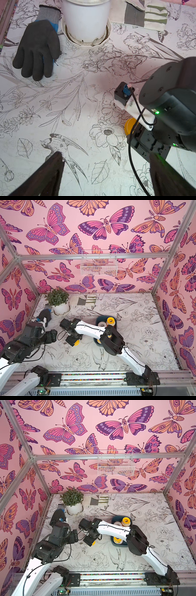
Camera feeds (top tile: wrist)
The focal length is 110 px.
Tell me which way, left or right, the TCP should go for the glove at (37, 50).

left

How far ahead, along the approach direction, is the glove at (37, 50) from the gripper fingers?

about 0.275 metres

